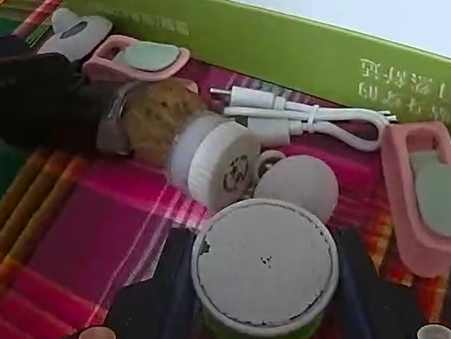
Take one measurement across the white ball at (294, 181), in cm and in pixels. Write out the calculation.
Actual size ~ 2.3 cm
Edges: (266, 171), (338, 196)
Size in the image = sqrt((338 - 266)**2 + (196 - 171)**2) = 76 px
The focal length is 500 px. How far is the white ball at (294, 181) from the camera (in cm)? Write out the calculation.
Depth = focal length * actual size / size in the image = 500 * 2.3 / 76 = 15.1 cm
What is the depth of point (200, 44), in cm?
19.5
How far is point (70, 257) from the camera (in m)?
0.15
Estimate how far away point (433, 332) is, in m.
0.08
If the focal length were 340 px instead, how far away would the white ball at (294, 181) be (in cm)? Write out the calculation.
Depth = focal length * actual size / size in the image = 340 * 2.3 / 76 = 10.3 cm
